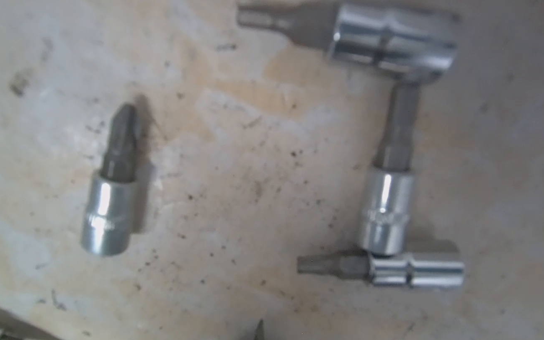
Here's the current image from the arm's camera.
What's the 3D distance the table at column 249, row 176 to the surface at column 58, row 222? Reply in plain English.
The vector from the table at column 249, row 176 to the surface at column 58, row 222 has a length of 5.3 cm.
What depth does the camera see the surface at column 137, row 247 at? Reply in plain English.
The surface at column 137, row 247 appears at a camera distance of 7.4 cm.
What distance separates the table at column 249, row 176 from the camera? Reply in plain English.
Seen from the camera, the table at column 249, row 176 lies at a depth of 6.9 cm.
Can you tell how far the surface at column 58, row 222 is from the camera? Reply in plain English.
The photo places the surface at column 58, row 222 at a depth of 7.2 cm.
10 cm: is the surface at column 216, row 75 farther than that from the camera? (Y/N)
N
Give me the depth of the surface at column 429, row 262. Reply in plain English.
Looking through the camera, the surface at column 429, row 262 is about 7.3 cm away.
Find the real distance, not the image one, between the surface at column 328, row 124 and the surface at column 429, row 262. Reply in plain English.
Measured point to point, the surface at column 328, row 124 and the surface at column 429, row 262 are 4.2 cm apart.
